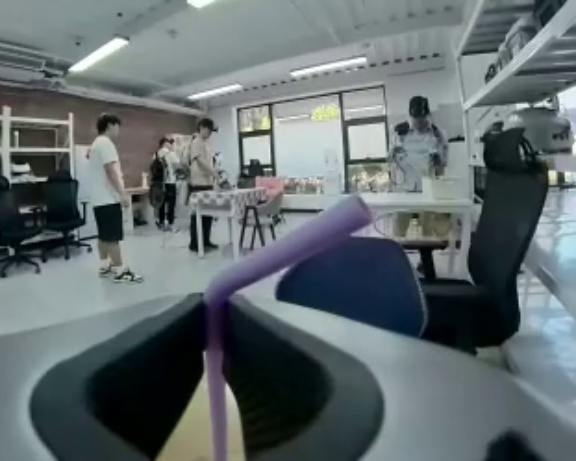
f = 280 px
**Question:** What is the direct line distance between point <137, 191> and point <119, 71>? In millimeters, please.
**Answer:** 2299 millimeters

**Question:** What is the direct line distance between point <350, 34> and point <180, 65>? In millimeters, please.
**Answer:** 2855 millimeters

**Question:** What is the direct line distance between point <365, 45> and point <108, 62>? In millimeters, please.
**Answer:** 4250 millimeters

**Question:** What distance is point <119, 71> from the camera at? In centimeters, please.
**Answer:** 363.2 centimeters

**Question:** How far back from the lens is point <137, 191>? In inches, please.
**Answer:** 187.4 inches

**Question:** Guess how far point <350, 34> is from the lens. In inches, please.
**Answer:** 133.6 inches

